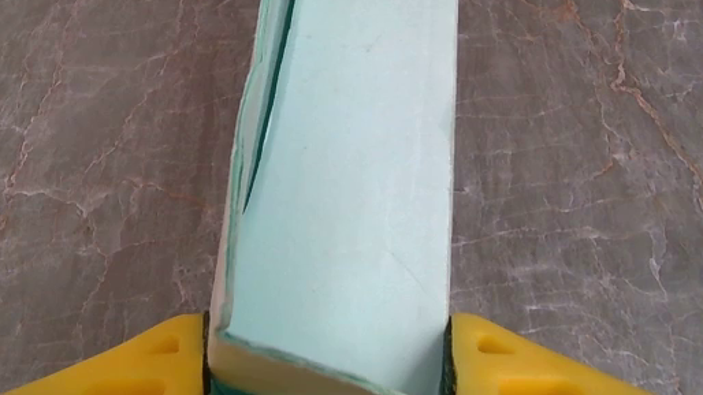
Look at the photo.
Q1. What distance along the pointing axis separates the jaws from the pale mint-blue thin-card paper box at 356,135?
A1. 2.8 centimeters ahead.

